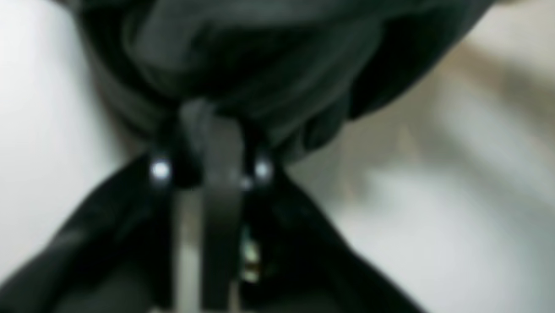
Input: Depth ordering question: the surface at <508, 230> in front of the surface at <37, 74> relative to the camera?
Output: No.
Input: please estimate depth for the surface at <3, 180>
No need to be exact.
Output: 11 centimeters.
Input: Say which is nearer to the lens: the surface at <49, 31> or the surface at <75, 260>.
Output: The surface at <75, 260>.
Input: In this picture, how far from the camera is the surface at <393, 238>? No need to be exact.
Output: 16 centimeters.
